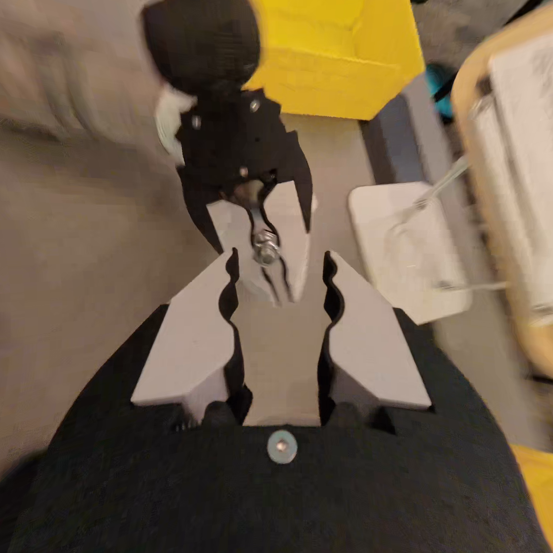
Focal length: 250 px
If I'm looking through this camera, how far away is the surface at x=34, y=97 (centimetres)?
The estimated depth of the surface at x=34, y=97 from the camera is 22.0 centimeters.
quick q: the surface at x=293, y=215 under 40 centimeters from the cam? Reply YES or NO.
YES.
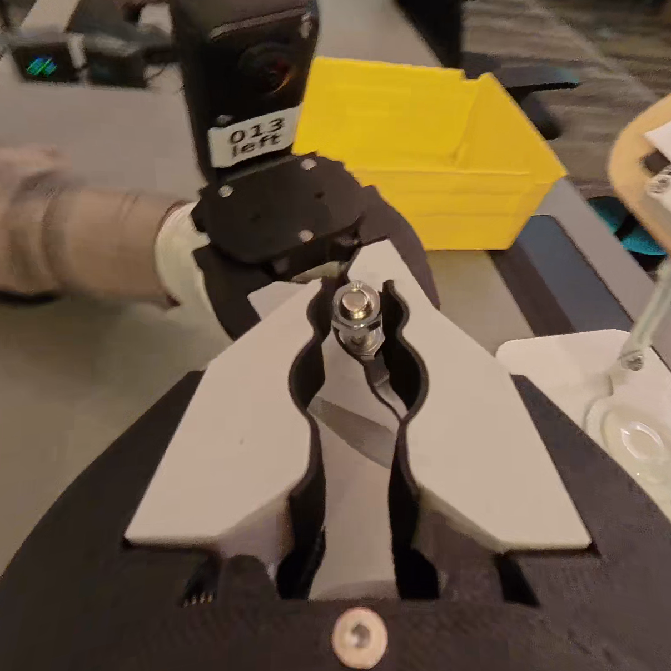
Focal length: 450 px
If I'm looking through this camera, how far away is the surface at x=504, y=430 (centimetres)?
The estimated depth of the surface at x=504, y=430 from the camera is 8.0 centimeters.
quick q: the surface at x=292, y=506 under 5 centimeters from the cam? Reply YES or NO.
NO.
